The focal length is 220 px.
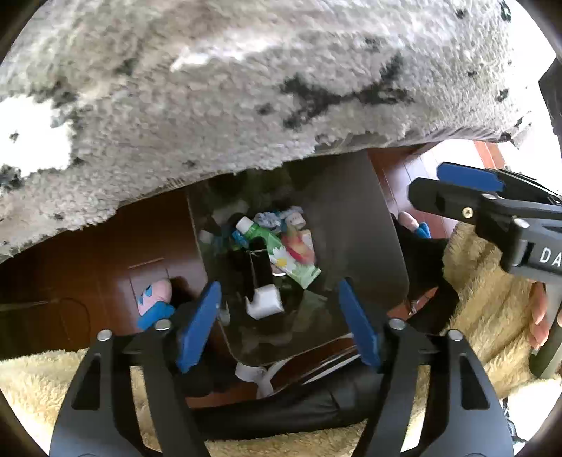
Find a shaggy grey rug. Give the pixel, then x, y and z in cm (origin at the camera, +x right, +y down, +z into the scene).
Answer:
(228, 88), at (-2.2, -5.8, 7.6)

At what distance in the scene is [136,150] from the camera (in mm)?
86

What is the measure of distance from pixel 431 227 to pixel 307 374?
0.530 meters

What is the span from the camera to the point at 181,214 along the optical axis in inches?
15.42

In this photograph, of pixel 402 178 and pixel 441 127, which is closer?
pixel 441 127

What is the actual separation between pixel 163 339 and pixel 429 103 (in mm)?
210

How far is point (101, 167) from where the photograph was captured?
0.079 meters

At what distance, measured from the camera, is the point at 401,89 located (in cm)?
10.0

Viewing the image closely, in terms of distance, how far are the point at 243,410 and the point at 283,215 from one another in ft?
1.058

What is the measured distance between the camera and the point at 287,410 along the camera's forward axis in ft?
0.525

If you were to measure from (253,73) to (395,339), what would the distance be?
0.387 feet

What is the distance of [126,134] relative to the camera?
72 mm

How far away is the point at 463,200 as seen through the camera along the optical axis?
0.077 m

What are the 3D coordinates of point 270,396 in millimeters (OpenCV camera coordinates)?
(-12, 194, 191)

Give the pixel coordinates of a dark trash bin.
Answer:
(351, 225)

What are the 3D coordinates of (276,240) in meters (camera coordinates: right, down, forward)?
(-0.009, 0.026, 0.379)

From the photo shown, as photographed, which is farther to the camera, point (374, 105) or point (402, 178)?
point (402, 178)

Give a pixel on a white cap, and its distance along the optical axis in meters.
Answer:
(244, 224), 0.376 meters

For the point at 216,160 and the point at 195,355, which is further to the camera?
the point at 216,160

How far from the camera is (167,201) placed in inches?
15.32
